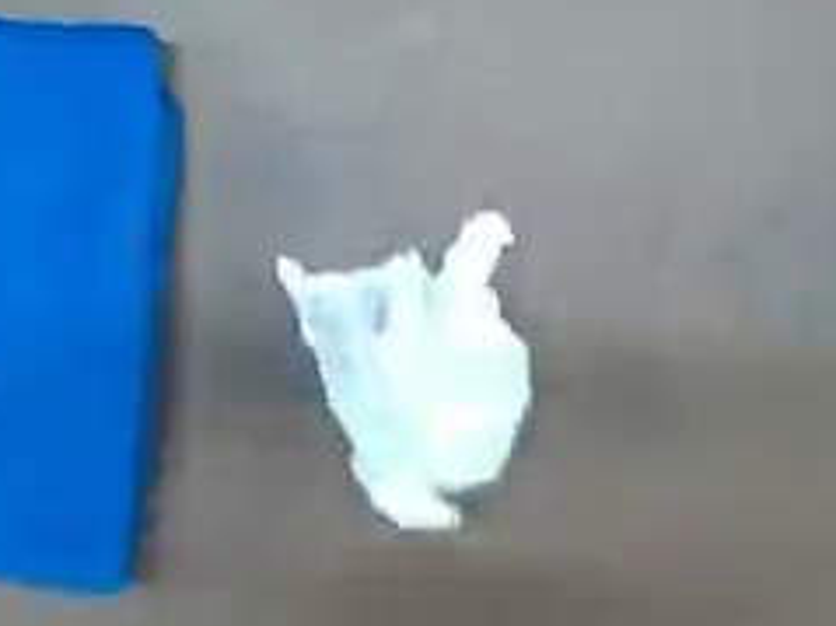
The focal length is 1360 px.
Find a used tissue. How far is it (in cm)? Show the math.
Pixel: (421, 358)
Endpoints: (331, 402), (525, 358)
Size in the image = sqrt((525 - 331)**2 + (402 - 358)**2) = 199 px
Actual size ~ 6.5 cm
Distance from the camera = focal length * actual size / size in the image = 1360 * 6.5 / 199 = 44.4 cm
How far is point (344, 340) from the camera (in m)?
0.443
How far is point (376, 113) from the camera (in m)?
0.454
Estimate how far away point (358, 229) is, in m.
0.460
